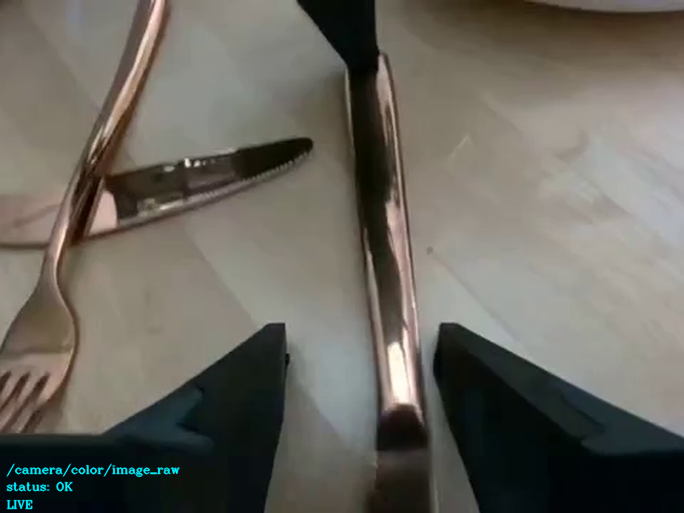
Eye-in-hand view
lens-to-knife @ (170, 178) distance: 5.1 inches
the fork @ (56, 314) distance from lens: 4.6 inches
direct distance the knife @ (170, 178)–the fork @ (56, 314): 1.8 inches
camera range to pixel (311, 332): 4.4 inches
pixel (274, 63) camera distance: 5.8 inches
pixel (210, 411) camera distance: 2.5 inches
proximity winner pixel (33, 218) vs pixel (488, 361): pixel (488, 361)
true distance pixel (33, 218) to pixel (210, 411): 3.9 inches
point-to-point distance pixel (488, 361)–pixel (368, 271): 1.6 inches
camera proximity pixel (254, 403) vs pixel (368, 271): pixel (254, 403)
